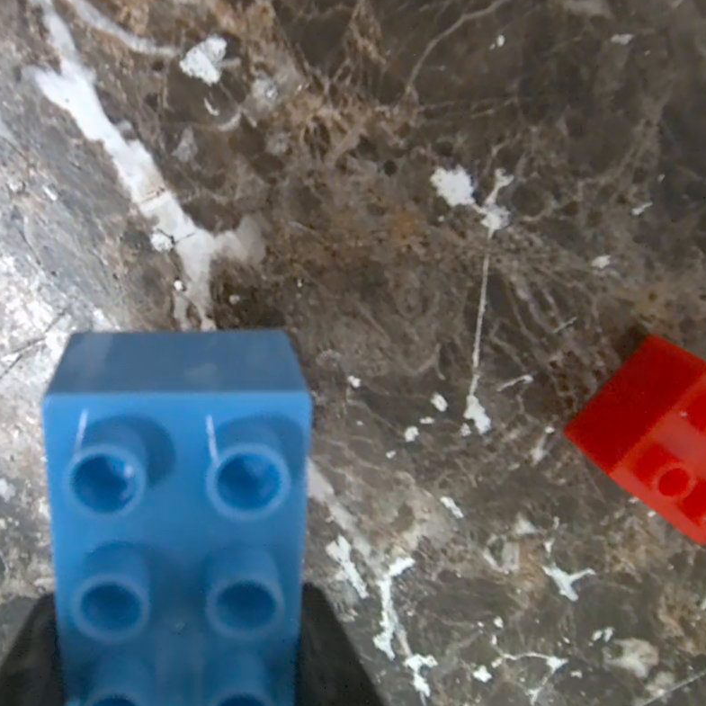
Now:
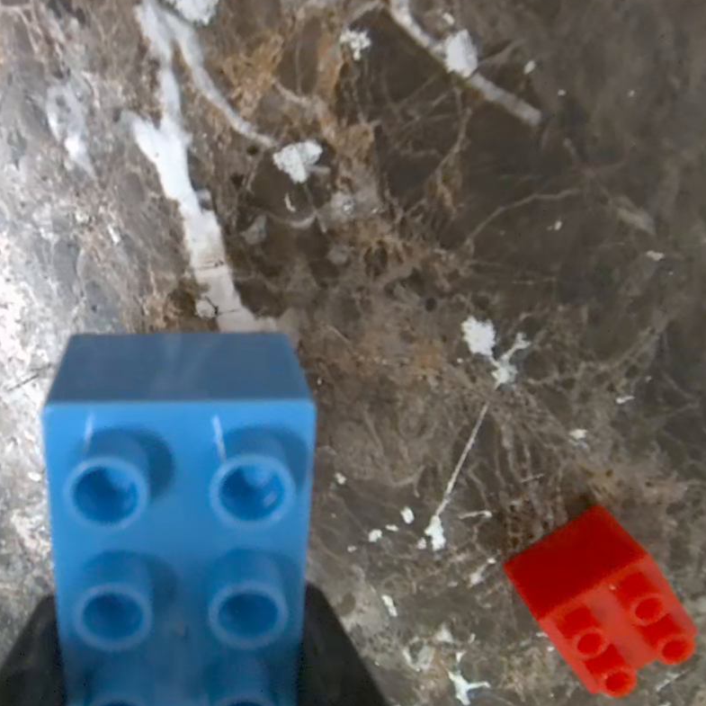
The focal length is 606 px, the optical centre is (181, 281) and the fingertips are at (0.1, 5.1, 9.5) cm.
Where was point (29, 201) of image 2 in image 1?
out of view
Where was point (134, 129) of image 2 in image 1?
[38, 83]
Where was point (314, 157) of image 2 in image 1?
[220, 53]
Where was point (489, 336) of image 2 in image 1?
[465, 183]
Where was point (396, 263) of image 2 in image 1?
[339, 135]
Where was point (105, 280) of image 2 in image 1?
[56, 241]
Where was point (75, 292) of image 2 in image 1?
[32, 262]
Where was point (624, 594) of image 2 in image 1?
[696, 416]
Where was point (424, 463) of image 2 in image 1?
[438, 341]
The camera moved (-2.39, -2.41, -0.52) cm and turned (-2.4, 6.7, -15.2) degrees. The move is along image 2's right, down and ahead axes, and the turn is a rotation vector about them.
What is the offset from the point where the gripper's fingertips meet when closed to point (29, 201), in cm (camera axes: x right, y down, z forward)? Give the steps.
Same point in image 1: out of view, so can't triangulate
Estimated depth ≈ 13.8 cm
Right of the camera = (x − centre x) × depth / focal length = (29 − 181) × 13.8 / 606 = -3.5 cm
Down from the camera = (y − centre y) × depth / focal length = (201 − 281) × 13.8 / 606 = -1.8 cm
From the fingertips = (right, down, depth) − fingertips = (-3.5, -1.8, 13.8) − (0.1, 5.1, 9.5) = (-3.6, -6.9, 4.3) cm
Would closing now pinch that exact spot? no
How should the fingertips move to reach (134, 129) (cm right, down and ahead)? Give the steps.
Same point in image 1: (38, 83)
Lens distortion: small
Without the rotation = (38, 83) rotated by (2.4, -6.7, 15.2) degrees = (23, 6)
Parallax in y = 6 − 129 = -123 px
Pixels from centre = 6 − 281 = -275 px
Depth = (focal length × move down − pixels from centre × move ahead) / parallax = (606 × (-2.41) − (-275) × (-0.52)) / (-123) = (-1460.46 − 143) / (-123) = -1603.46 / (-123) = 13.0 cm
Right of the camera ≈ -1.0 cm
Down from the camera ≈ -3.0 cm
From the fingertips = (right, down, depth) − fingertips = (-1.0, -3.0, 13.0) − (0.1, 5.1, 9.5) = (-1.1, -8.1, 3.5) cm
Would closing now pinch that exact spot? no
